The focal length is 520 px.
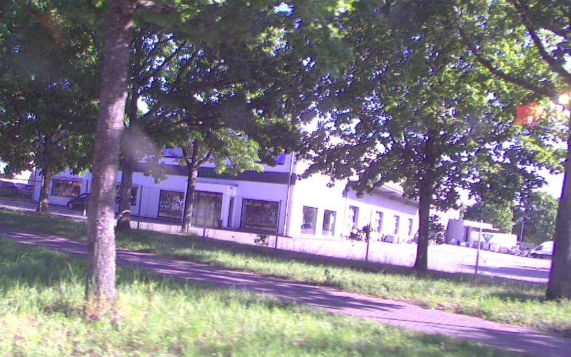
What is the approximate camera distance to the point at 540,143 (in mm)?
15812

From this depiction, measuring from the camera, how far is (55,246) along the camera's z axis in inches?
466

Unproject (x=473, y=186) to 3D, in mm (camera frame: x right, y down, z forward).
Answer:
(5734, 255, 16125)

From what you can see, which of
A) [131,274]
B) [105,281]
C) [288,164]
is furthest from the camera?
[288,164]

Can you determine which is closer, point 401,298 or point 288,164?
point 401,298

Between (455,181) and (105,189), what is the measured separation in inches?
545

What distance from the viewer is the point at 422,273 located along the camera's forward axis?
48.9 feet

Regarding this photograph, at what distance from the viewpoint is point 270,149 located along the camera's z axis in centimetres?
1837

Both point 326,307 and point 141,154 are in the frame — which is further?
point 141,154

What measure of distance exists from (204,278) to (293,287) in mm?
1701

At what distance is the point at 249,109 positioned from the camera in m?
16.8

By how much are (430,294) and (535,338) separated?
9.00 feet

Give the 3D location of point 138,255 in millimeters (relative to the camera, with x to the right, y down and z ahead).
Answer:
(-3490, 1746, 12067)

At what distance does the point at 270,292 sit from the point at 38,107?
13.2 meters

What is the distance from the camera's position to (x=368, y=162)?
15.9m

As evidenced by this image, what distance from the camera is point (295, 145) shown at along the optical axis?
15332 millimetres

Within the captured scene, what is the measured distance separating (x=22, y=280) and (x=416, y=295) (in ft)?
22.4

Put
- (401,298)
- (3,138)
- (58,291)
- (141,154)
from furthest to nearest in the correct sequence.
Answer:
(3,138)
(141,154)
(401,298)
(58,291)

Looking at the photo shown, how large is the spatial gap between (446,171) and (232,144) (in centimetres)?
868

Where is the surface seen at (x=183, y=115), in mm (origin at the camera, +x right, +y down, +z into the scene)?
(-3427, -2010, 17414)

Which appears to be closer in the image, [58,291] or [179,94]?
[58,291]

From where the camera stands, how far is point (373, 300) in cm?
929

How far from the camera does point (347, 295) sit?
373 inches
